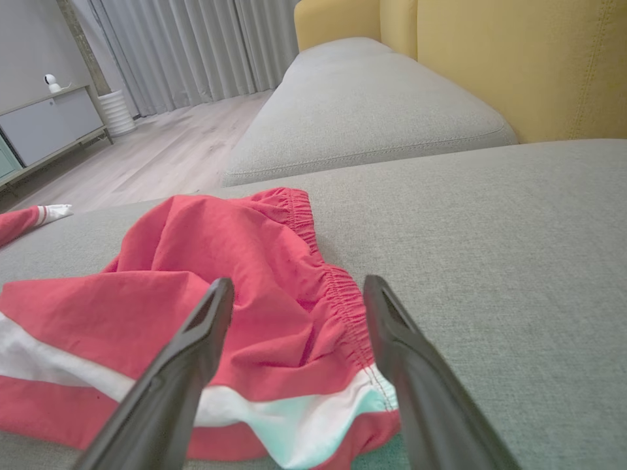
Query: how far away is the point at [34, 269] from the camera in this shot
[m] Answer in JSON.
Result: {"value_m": 0.330}
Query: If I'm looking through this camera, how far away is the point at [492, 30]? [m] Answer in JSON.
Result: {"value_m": 0.690}
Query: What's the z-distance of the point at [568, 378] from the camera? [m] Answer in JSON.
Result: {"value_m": 0.155}
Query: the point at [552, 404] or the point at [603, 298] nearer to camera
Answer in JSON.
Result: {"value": "point at [552, 404]"}
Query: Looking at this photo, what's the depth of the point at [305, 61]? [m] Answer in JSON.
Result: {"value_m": 1.808}
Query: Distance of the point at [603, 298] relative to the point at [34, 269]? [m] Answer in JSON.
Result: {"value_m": 0.498}
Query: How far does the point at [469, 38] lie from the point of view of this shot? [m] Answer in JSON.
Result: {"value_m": 0.816}
